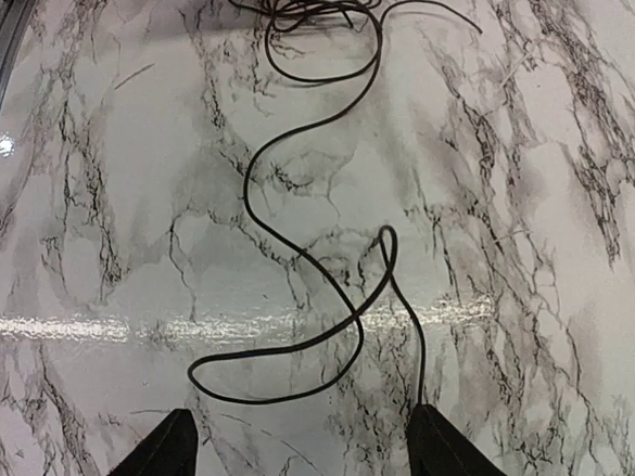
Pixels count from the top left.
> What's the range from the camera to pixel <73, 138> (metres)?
Around 0.183 metres
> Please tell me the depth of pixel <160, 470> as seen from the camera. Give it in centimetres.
Around 6.7 centimetres
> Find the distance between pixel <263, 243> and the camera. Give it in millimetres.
Around 169 millimetres
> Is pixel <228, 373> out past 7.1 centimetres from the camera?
Yes
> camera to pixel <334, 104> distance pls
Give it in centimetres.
Around 18.1 centimetres
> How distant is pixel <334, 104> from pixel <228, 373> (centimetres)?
Around 13.9 centimetres
